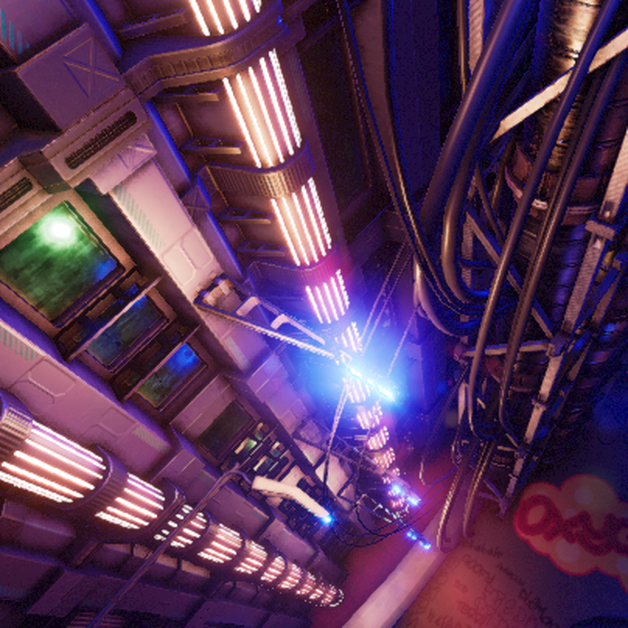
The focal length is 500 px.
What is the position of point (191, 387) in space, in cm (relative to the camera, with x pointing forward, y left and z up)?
(891, 209, -136)

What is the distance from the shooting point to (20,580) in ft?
23.7

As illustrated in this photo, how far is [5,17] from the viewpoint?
4570 millimetres

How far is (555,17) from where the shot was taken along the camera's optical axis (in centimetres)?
508

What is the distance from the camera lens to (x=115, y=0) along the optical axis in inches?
221

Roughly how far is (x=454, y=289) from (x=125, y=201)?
4038 mm

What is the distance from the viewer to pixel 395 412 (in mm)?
17732

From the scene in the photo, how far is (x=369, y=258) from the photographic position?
11.3 meters

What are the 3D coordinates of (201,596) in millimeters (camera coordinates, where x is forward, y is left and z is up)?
(11518, 2676, -6817)

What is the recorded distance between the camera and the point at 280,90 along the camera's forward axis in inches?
245

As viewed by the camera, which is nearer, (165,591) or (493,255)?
(493,255)

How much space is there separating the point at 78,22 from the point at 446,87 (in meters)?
8.08

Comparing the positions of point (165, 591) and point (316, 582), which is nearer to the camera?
point (165, 591)

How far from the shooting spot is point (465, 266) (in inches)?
309

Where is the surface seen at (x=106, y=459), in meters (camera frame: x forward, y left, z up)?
(6.91, 2.78, -2.02)

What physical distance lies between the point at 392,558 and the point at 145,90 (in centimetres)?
2013

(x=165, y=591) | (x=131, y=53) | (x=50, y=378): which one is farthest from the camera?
(x=165, y=591)

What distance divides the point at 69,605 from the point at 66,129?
7.25 meters

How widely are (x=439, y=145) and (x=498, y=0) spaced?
258cm

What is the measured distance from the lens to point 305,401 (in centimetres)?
1156

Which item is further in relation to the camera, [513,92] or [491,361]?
[491,361]

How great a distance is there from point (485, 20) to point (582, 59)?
1.39 meters

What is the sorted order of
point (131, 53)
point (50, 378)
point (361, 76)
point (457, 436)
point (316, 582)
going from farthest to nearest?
1. point (316, 582)
2. point (457, 436)
3. point (50, 378)
4. point (131, 53)
5. point (361, 76)
